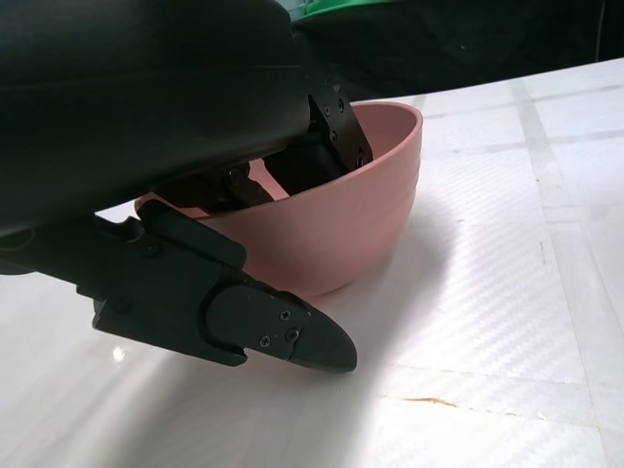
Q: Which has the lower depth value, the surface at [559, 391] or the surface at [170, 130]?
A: the surface at [170, 130]
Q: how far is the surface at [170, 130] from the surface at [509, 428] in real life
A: around 0.105 m
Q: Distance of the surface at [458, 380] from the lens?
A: around 0.113 m
